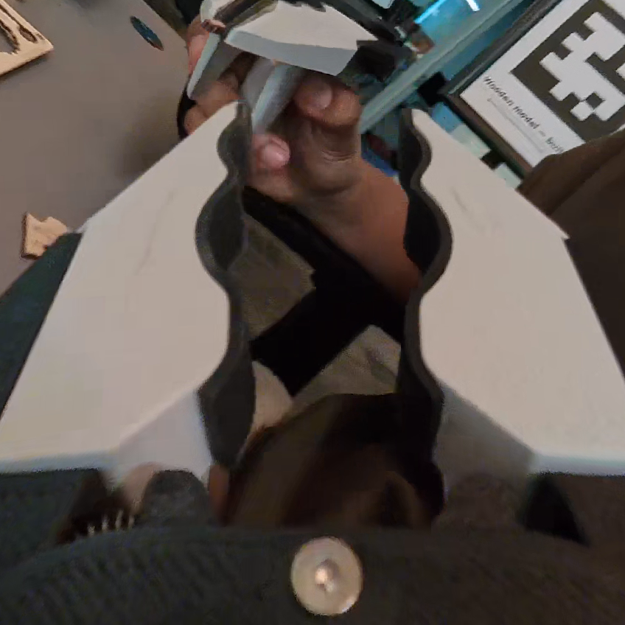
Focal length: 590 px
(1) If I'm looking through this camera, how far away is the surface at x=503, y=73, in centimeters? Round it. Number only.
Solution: 73
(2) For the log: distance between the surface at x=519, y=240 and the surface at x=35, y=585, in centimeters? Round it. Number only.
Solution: 7
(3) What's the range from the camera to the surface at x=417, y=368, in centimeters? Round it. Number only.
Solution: 8
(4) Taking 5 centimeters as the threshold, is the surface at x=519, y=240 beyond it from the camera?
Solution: Yes
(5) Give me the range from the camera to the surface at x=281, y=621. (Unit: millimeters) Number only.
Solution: 55
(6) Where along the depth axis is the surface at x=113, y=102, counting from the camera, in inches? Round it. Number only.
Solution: 13
